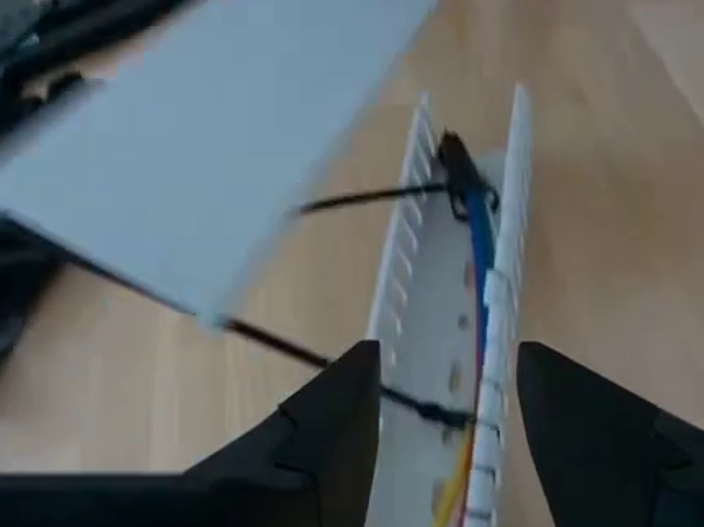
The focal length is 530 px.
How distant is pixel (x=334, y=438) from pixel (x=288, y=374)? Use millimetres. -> From pixel (x=288, y=374) to pixel (x=334, y=438) it is 200mm.
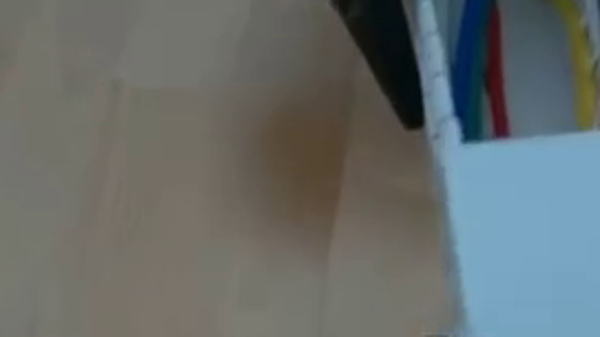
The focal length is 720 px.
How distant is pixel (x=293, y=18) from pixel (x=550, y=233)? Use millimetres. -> From pixel (x=550, y=233) to pixel (x=293, y=18) it is 151mm.
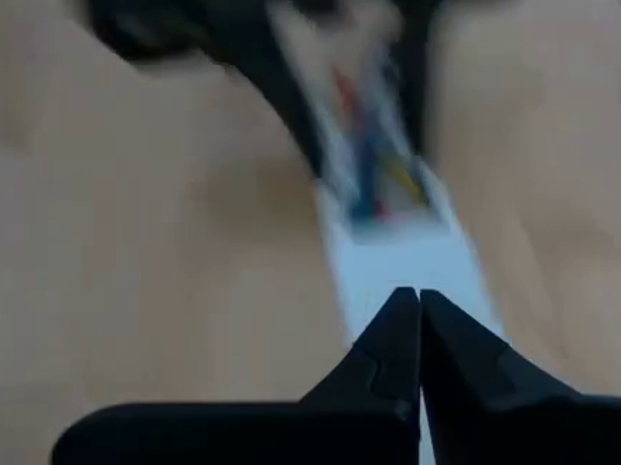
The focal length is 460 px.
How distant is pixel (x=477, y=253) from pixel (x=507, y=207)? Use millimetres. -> From pixel (x=507, y=207) to pixel (x=477, y=253) it is 32mm.
